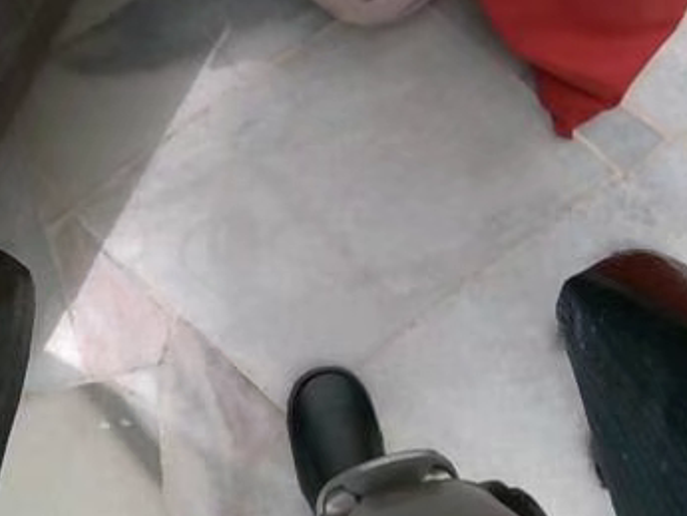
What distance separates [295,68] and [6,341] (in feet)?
1.92

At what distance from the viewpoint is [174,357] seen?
0.64 metres

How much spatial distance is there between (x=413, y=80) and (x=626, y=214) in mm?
205

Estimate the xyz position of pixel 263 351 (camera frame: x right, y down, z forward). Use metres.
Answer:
(-0.066, 0.077, 0.652)

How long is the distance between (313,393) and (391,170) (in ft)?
0.62

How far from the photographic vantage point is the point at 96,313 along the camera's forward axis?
0.64 m

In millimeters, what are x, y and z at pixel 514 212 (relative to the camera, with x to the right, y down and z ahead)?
(136, -37, 672)

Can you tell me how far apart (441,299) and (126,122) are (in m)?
0.29

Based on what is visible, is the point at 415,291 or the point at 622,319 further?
the point at 415,291

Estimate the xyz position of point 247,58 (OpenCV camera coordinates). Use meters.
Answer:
(-0.079, -0.162, 0.646)

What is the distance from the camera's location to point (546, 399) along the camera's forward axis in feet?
2.23

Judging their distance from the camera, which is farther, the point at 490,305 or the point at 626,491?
the point at 490,305

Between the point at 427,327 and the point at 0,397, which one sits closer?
the point at 0,397

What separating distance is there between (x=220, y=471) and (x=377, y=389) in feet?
0.47

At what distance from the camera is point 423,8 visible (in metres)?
0.66

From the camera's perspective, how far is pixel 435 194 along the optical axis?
0.66 metres

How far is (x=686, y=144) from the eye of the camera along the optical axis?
2.266 ft

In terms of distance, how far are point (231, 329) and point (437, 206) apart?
195mm

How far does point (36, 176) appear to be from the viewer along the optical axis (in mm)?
633

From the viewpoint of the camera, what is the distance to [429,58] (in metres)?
0.66

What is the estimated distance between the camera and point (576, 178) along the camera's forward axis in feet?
2.23
